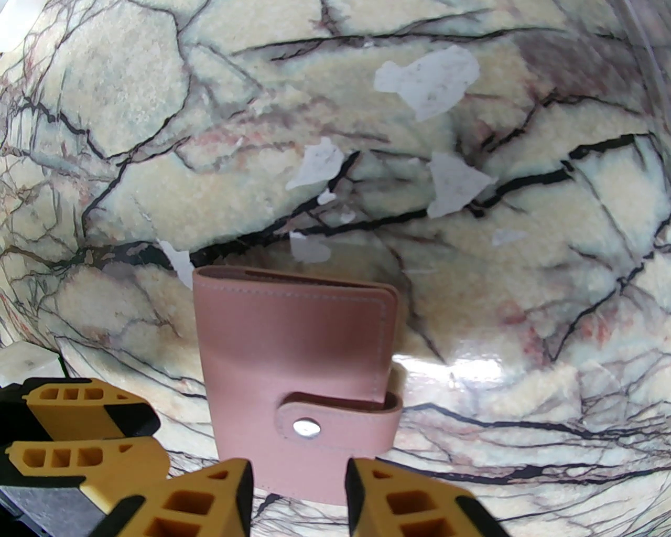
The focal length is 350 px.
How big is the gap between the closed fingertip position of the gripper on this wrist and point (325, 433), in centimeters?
3.0

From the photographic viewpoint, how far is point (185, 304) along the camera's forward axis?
152 millimetres

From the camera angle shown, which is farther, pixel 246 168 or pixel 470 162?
pixel 246 168

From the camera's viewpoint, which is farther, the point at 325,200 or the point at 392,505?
the point at 325,200

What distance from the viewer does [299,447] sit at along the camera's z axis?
0.416 ft

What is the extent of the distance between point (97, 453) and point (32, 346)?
0.639 feet

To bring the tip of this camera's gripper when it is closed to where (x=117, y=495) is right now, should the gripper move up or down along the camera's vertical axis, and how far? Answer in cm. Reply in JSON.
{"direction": "down", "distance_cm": 2.6}

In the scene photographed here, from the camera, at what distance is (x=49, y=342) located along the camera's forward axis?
0.215 meters

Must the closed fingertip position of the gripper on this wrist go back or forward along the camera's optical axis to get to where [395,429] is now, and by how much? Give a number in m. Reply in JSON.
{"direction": "forward", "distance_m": 0.026}

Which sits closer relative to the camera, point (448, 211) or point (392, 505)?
point (392, 505)

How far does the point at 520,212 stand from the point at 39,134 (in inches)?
10.42

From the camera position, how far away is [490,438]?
12.0cm

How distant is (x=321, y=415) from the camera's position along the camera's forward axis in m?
0.116

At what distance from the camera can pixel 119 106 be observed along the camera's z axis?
0.138 meters

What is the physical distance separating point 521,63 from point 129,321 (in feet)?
0.690

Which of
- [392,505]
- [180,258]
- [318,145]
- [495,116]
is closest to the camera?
[392,505]

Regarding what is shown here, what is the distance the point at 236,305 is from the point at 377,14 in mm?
115

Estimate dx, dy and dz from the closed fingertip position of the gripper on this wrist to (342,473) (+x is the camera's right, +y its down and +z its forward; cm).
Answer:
(1.4, 3.3, 3.5)

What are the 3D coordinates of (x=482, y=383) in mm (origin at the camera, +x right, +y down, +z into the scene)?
(68, 43, 116)

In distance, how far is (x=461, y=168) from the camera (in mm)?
101

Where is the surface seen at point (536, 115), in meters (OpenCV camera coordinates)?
(0.077, -0.051, 0.087)

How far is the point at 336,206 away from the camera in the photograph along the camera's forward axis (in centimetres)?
11.9

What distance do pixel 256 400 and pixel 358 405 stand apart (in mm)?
39

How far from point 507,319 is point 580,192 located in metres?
0.053

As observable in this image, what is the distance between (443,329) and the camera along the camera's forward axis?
0.383ft

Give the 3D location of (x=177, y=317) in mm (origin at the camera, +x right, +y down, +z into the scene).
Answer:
(-58, 21, 156)

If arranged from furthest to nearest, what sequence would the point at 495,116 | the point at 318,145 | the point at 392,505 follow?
the point at 318,145 > the point at 495,116 > the point at 392,505
